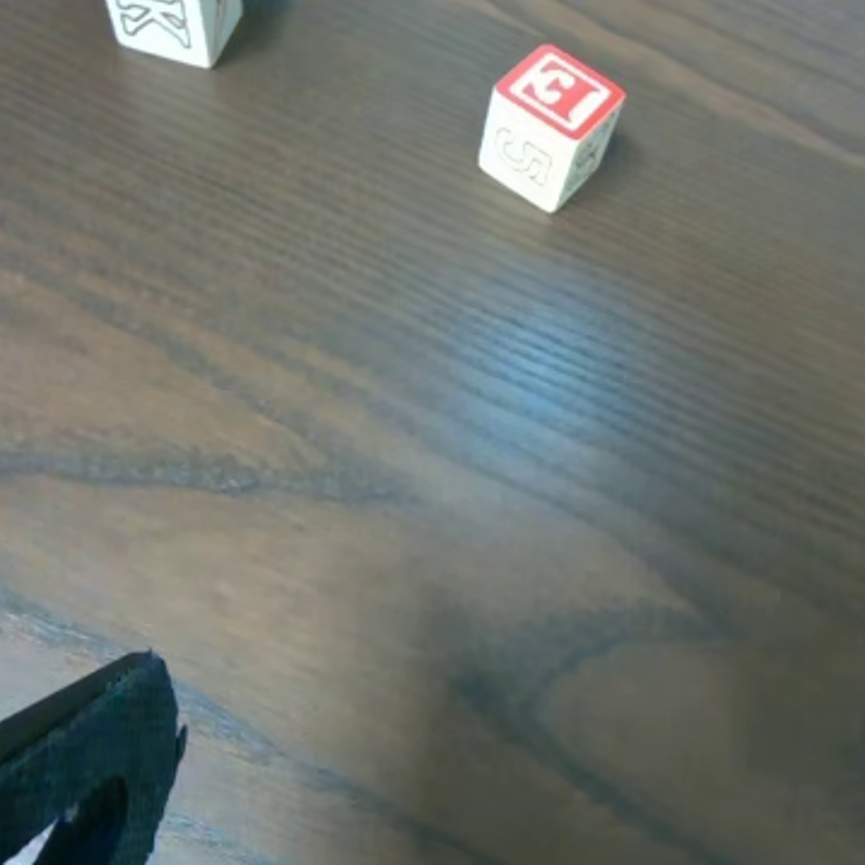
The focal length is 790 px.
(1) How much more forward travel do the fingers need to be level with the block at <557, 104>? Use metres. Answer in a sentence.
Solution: Only counting the approach direction, the block at <557, 104> is forward of the fingertip plane by 0.167 m.
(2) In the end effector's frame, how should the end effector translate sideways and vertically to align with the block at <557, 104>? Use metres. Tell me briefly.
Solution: Go 0.003 m right and 0.063 m up.
